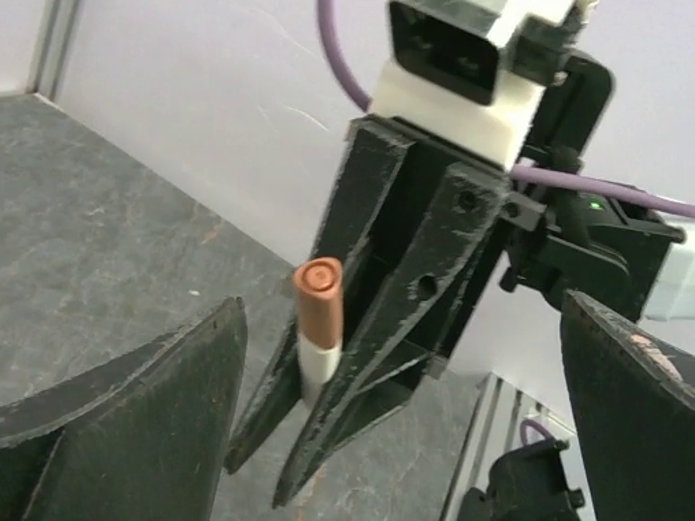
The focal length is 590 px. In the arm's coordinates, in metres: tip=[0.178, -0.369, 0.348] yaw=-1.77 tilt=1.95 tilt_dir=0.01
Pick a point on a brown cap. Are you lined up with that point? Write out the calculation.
Brown cap: at (318, 276)
Where the gripper would land, going straight down: (293, 489)
Offset right in the image ≈ -0.022 m (measured parallel to the ground, though from here the point appears right of the landing spot)
Offset up in the image ≈ 0.009 m
Image right, in the arm's axes = (cos(yaw), sin(yaw)) = (cos(-1.77), sin(-1.77)) = (-0.198, -0.980)
Image up, in the arm's axes = (-sin(yaw), cos(yaw)) = (0.980, -0.198)
Move = offset right × image right + offset up × image up = -0.022 × (-0.198, -0.980) + 0.009 × (0.980, -0.198) = (0.013, 0.020) m
Target = tip + move = (0.178, -0.369) + (0.013, 0.020) = (0.191, -0.349) m
Length of the move = √(0.013² + 0.020²) = 0.024 m
Lined up (within 0.02 m)? 0.024 ≥ 0.02, so no
